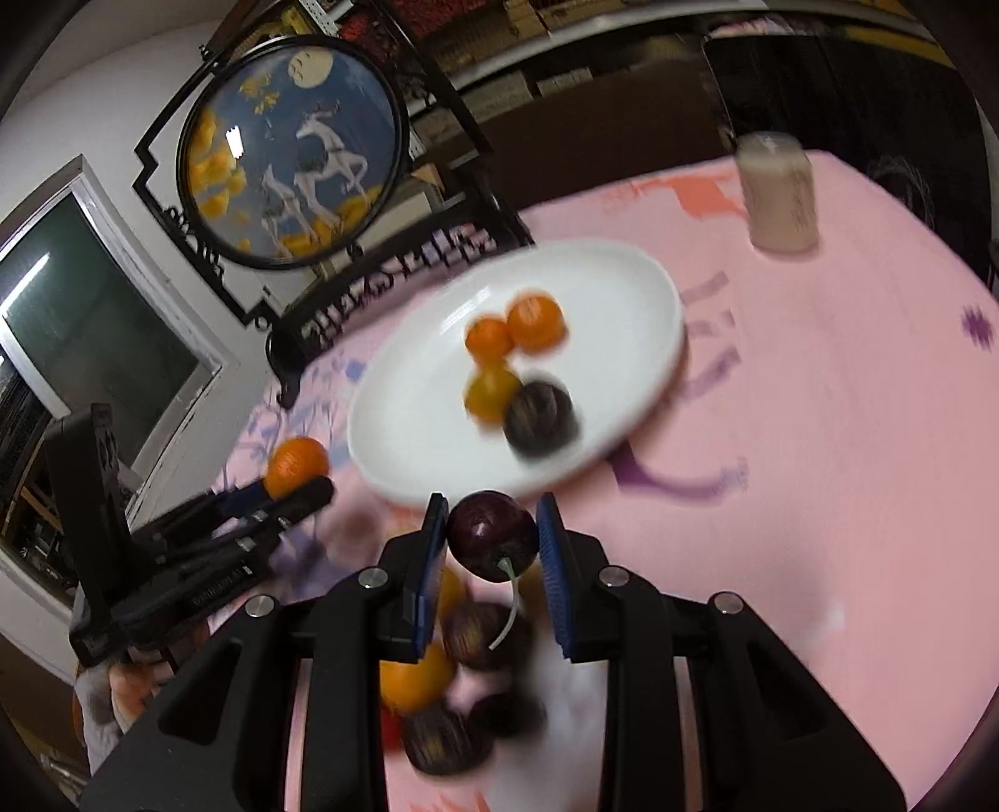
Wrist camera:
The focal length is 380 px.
Moving the smooth dark purple round fruit near (491, 528) horizontally to reach the round deer painting: right or left? -> left
Determine whether the round deer painting is down or up from the smooth dark purple round fruit near (491, 528) in the image. -> up
Is the smooth dark purple round fruit near (491, 528) less wide than 2 cm? Answer yes or no. -> No
Given the plate near (414, 443), is the round deer painting down or up from it in the picture? -> up
If the round deer painting were pushed to the smooth dark purple round fruit near (491, 528), would it move closer to the viewer or farther from the viewer? -> closer
Which way does the plate near (414, 443) need to move relative to the camera to reach the smooth dark purple round fruit near (491, 528), farther or closer? -> closer
